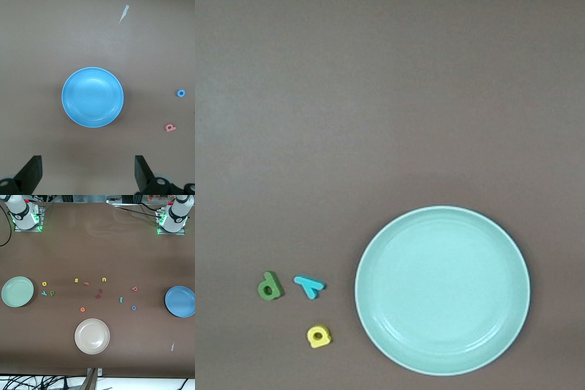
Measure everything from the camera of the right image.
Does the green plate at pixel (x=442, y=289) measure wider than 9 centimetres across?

Yes.

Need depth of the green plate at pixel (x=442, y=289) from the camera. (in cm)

55.0 centimetres.

